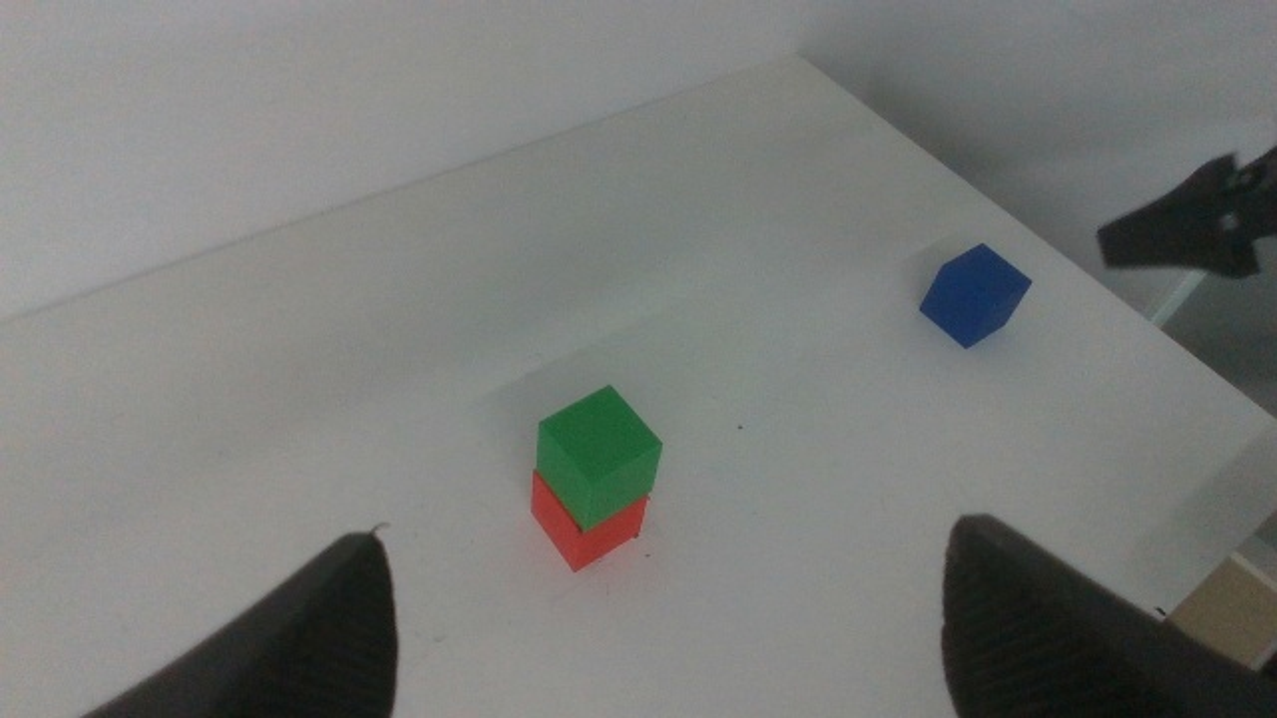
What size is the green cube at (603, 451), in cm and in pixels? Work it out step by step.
Physical size ≈ 6.7 cm
Opposite edges: (548, 485), (646, 426)
Size in pixels = √((646 - 548)² + (485 - 426)²) = 114 px
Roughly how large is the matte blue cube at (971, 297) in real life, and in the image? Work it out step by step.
Physical size ≈ 6.8 cm
Opposite edges: (945, 330), (1003, 258)
Size in pixels = √((1003 - 945)² + (330 - 258)²) = 92 px
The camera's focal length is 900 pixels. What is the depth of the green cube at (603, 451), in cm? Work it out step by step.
Depth = focal length · physical size / size in pixels = 900 · 6.7 / 114 = 52.9 cm
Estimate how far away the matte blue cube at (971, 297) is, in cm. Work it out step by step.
Depth = focal length · physical size / size in pixels = 900 · 6.8 / 92 = 66.5 cm
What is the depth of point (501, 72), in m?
0.733
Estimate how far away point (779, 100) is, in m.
0.882
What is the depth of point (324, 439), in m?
0.595
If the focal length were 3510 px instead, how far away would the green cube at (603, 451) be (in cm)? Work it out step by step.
Depth = focal length · physical size / size in pixels = 3510 · 6.7 / 114 = 206.3 cm
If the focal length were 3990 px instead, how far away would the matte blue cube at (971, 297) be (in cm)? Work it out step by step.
Depth = focal length · physical size / size in pixels = 3990 · 6.8 / 92 = 294.9 cm
